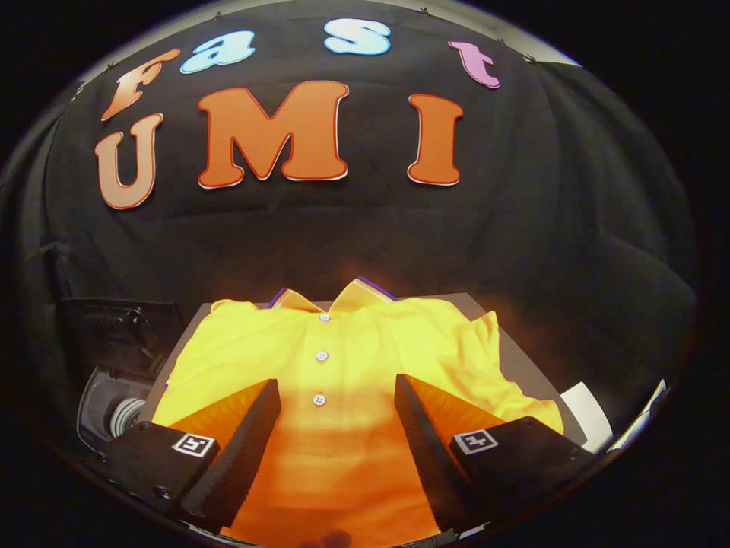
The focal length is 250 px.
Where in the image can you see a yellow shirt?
(333,358)

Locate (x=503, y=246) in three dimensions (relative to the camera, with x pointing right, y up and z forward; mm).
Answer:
(473, 109, 754)

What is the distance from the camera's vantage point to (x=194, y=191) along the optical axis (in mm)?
492

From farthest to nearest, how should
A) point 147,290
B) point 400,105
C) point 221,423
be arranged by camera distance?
1. point 147,290
2. point 400,105
3. point 221,423

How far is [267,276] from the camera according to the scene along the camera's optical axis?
25.55 inches

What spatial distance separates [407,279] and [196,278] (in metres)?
0.634

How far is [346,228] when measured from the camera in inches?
24.65

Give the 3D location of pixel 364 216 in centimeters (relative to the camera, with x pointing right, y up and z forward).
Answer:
(0.1, 16.8, 62.1)

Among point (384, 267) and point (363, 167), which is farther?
point (384, 267)

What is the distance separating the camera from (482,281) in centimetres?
80.8

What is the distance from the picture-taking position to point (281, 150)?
494mm

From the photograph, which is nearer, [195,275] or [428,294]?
[195,275]

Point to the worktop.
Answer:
(522, 358)

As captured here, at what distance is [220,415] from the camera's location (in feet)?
0.280

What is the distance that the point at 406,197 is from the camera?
0.619 meters

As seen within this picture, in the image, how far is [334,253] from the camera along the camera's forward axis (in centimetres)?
65.2

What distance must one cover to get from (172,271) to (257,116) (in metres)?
0.559

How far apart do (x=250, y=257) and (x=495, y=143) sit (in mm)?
818

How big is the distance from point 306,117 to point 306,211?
0.274m

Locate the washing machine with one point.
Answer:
(112, 404)
